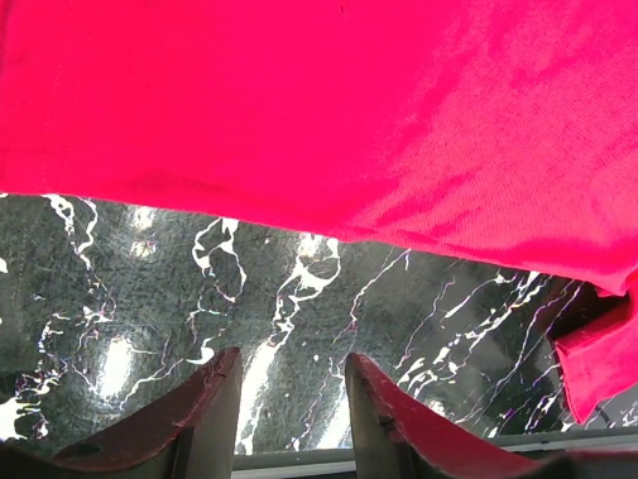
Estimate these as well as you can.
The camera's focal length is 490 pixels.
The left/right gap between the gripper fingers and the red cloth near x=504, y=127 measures 3.7 in to the right.
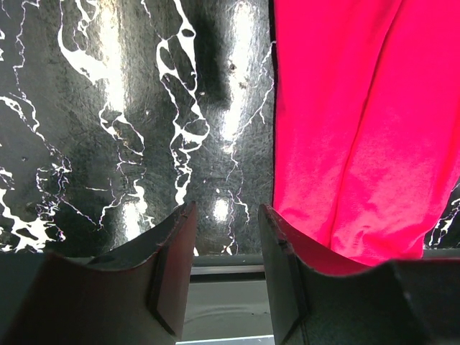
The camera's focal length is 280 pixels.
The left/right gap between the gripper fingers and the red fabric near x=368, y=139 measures 4.2 in to the right.
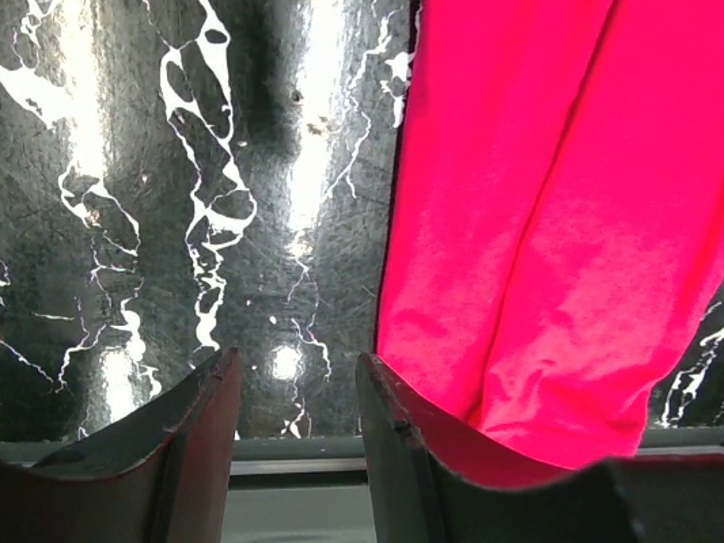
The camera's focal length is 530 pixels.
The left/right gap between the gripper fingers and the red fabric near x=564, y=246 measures 4.6 in to the right.
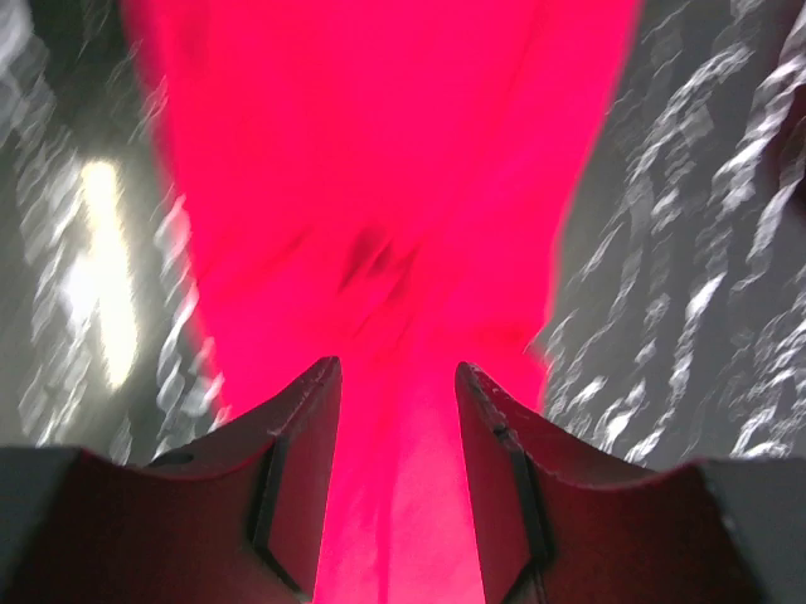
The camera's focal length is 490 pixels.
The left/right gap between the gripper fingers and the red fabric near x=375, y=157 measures 0.5 in to the left.
